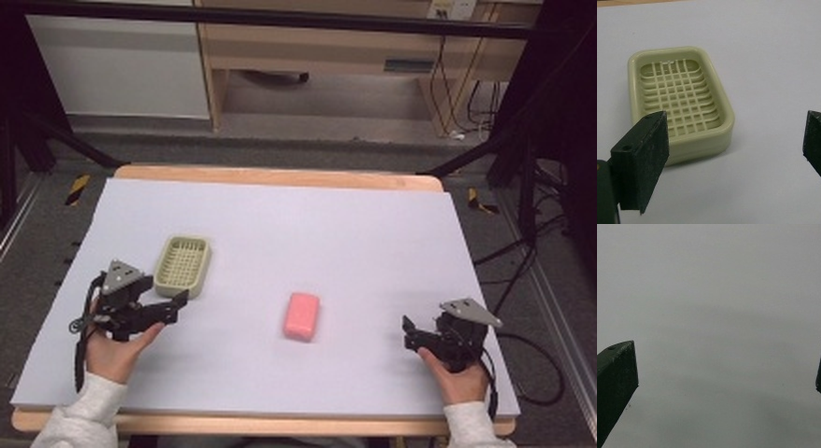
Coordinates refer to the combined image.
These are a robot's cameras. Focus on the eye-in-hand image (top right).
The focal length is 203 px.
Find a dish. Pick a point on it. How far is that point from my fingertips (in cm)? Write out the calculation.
Where the fingertips would meet: at (732, 125), depth ≈ 11.4 cm
Dish: at (680, 100), depth ≈ 20.0 cm
Forward = object depth - fingertip depth = 20.0 - 11.4 = 8.6 cm
Right of the fingertips ≈ -4.3 cm
Down from the fingertips ≈ -1.9 cm
Distance = sqrt(forward^2 + right^2 + down^2) = sqrt(8.6^2 + (-4.3)^2 + (-1.9)^2) = 9.8 cm
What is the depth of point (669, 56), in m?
0.23
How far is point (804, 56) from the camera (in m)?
0.30
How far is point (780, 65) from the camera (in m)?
0.28
